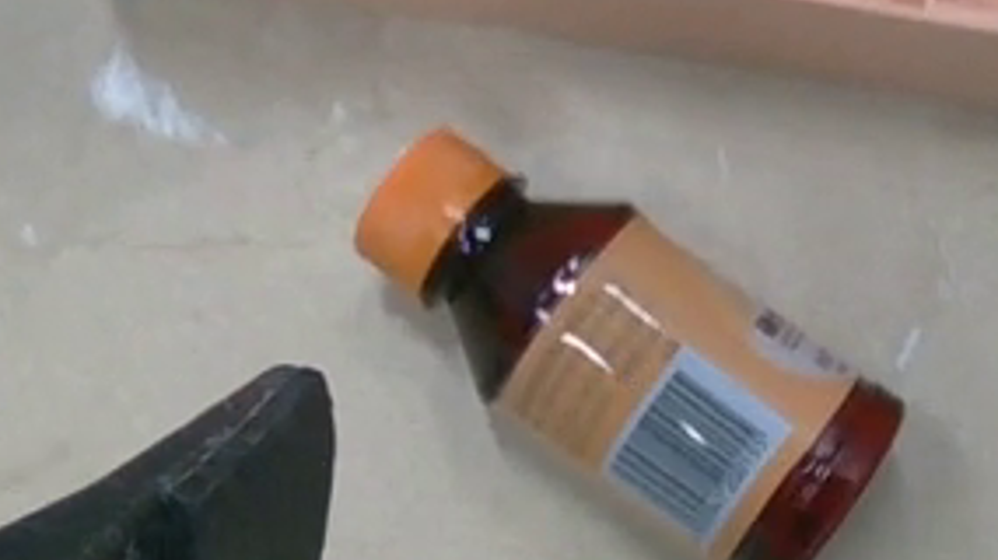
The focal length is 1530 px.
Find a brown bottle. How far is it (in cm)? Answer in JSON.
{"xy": [663, 379], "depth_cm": 25.3}
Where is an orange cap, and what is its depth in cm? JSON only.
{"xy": [446, 176], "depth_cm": 26.7}
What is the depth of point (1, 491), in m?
0.28
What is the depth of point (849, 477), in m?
0.25
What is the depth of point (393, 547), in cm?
28.6
